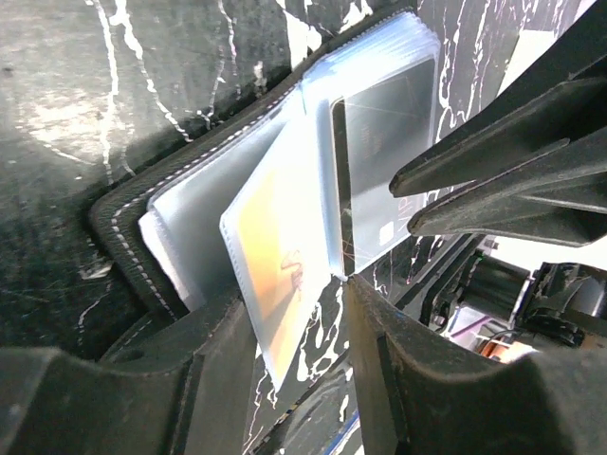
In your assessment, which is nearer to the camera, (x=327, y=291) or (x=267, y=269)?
(x=267, y=269)

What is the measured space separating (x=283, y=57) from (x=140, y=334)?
97 mm

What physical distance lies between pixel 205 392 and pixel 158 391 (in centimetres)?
2.2

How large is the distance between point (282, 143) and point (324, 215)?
0.041 m

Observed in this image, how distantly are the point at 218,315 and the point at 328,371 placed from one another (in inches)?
7.35

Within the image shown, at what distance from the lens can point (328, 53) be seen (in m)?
0.147

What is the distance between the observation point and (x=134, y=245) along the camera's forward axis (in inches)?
4.27

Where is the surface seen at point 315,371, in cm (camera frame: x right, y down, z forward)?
(0.7, 8.3, 23.7)

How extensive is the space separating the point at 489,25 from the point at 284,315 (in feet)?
0.817

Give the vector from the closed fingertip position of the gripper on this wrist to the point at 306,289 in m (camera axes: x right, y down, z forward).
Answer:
(0.002, 0.006, 0.014)

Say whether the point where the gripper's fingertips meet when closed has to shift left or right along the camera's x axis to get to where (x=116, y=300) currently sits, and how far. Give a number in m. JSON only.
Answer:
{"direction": "left", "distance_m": 0.051}

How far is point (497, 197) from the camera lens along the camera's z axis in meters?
0.136

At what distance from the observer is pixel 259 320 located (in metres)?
0.131

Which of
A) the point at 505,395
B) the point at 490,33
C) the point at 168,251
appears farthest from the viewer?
the point at 490,33

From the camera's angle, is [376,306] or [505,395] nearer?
[505,395]

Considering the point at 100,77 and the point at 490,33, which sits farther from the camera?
the point at 490,33

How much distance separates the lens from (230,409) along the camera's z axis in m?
0.096

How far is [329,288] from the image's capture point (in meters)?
0.215

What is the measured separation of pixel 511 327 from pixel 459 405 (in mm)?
421

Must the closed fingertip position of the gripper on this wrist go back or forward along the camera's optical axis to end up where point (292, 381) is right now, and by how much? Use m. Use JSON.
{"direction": "forward", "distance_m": 0.068}

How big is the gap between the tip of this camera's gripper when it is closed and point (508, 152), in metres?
0.096

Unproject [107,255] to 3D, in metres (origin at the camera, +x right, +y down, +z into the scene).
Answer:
(-0.051, 0.007, 0.108)

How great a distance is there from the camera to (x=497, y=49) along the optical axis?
0.305m

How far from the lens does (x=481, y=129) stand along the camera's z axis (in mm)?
146

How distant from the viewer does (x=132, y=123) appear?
10.1 centimetres

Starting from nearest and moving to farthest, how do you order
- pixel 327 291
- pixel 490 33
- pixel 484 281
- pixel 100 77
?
1. pixel 100 77
2. pixel 327 291
3. pixel 490 33
4. pixel 484 281

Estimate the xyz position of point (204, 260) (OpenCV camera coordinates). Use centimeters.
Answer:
(-3.0, 1.0, 12.6)
